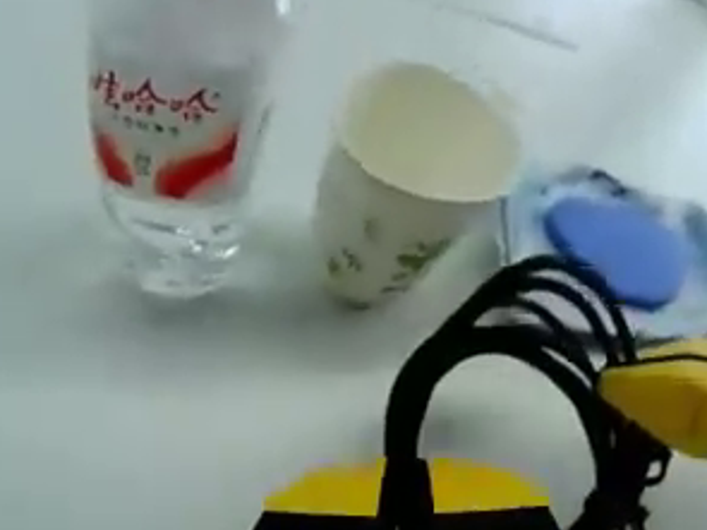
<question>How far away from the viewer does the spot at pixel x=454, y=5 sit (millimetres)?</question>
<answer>Its depth is about 411 millimetres.</answer>
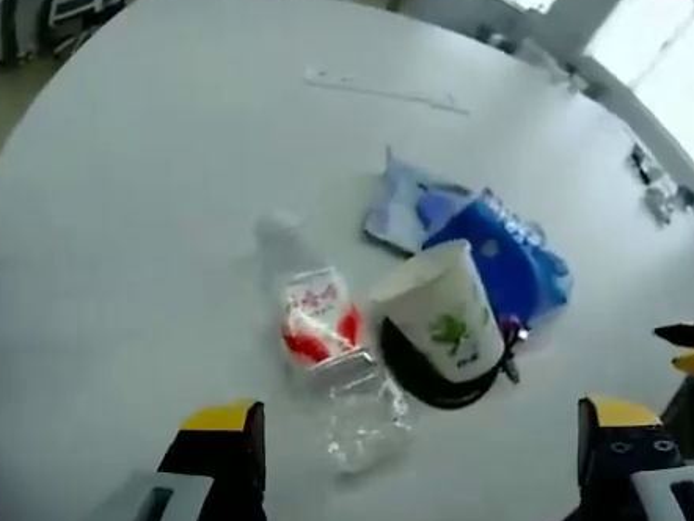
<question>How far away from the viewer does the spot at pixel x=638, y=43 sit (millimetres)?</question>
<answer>Its depth is about 1407 millimetres.</answer>
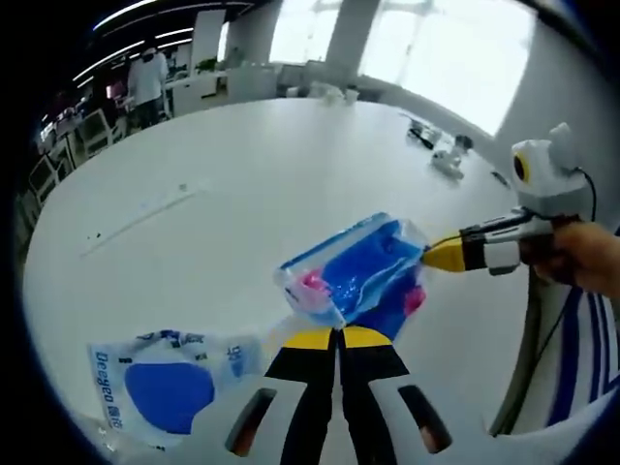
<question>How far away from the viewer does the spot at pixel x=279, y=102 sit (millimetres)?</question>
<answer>Its depth is about 750 millimetres.</answer>
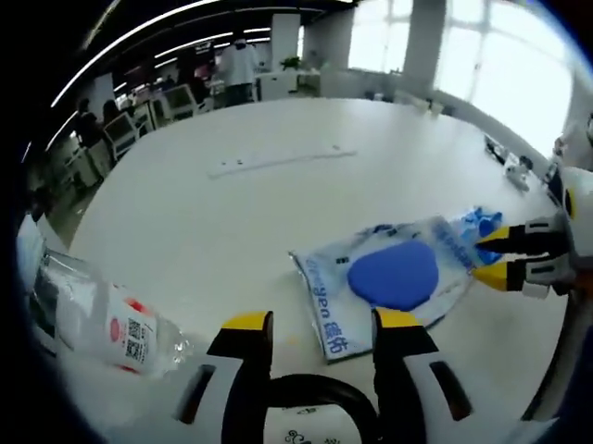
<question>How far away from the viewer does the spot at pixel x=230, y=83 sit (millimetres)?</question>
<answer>Its depth is about 1753 millimetres.</answer>
